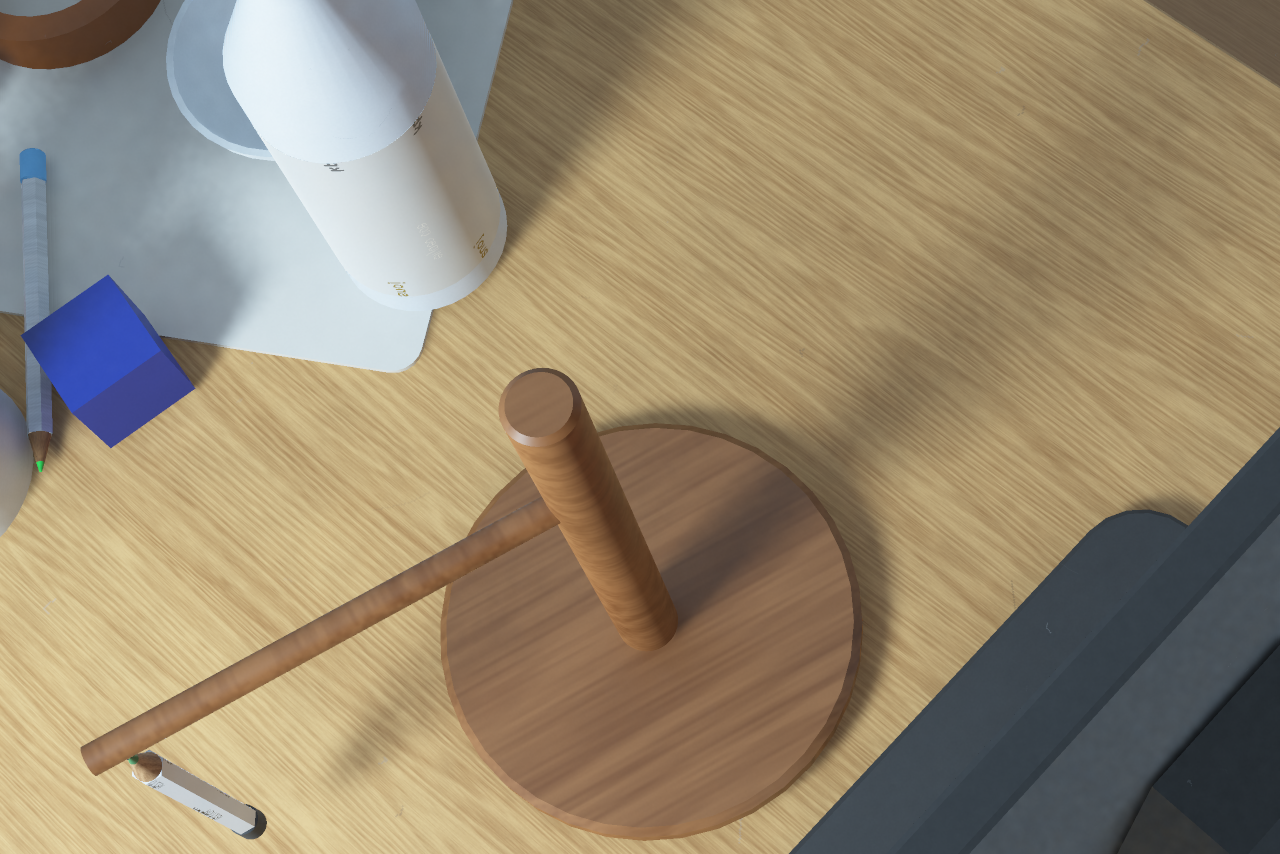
[request] From where the camera is, is the pencil near <197, 794> the more distant one compared to the block near <107, 362>?
[reply] no
[request] Compared with point <1265, 535>, is point <772, 621> farther from the camera?
[reply] yes
[request] the depth at point <775, 720>? Tell me briefly.
[reply] Point <775, 720> is at a depth of 76.9 centimeters.
[request] How far into the scene is point <844, 843>, counting from the camera? Tell me briefly.
[reply] From where the picture was taken, point <844, 843> is about 75.5 centimeters away.
[request] Give me the depth of point <815, 702>. Tell me briefly.
[reply] From the lens, point <815, 702> is about 76.9 centimeters away.
[request] What distance separates point <520, 734> from the camera? Tell me briefly.
[reply] The range from the camera to point <520, 734> is 77.9 centimeters.
